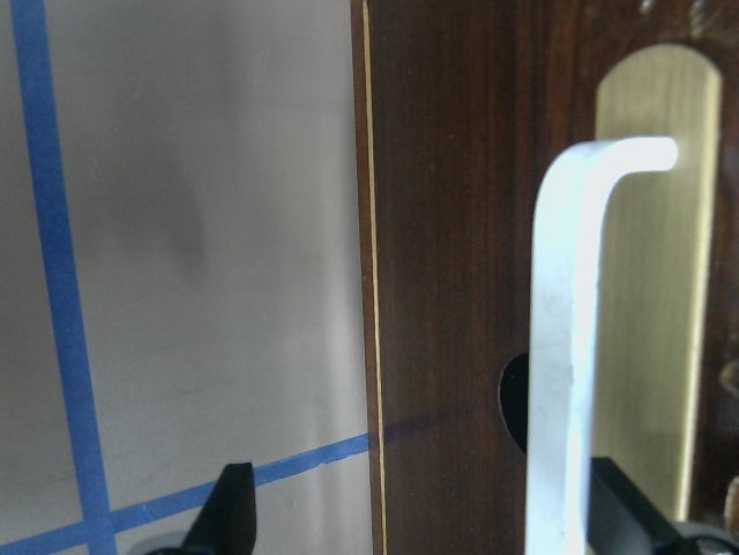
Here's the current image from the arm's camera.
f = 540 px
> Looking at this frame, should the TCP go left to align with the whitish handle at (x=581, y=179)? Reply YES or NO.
NO.
